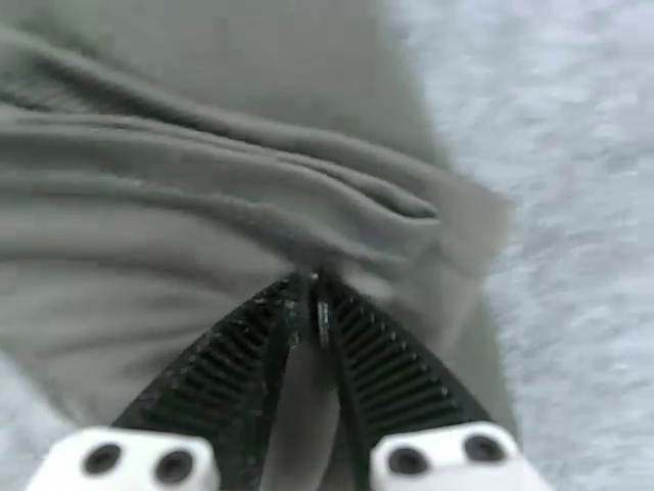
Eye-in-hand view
**For the spot at pixel (498, 347) and the spot at pixel (97, 93), which is farther from the camera?
1. the spot at pixel (498, 347)
2. the spot at pixel (97, 93)**
1

**Please tell me the depth of the spot at pixel (570, 291) as seen from the camera.
1. 0.343 m
2. 0.131 m
3. 0.212 m
4. 0.081 m**
2

**The spot at pixel (50, 135) vs the spot at pixel (103, 475): is the first one farther from the camera?
1. No
2. Yes**
2

**Work out how far the spot at pixel (635, 143) is from the camera's viewpoint.
1. 0.225 m
2. 0.113 m
3. 0.057 m
4. 0.449 m**
2

**Estimate how far from the lens the spot at pixel (263, 253) is.
1. 0.077 m
2. 0.123 m**
2

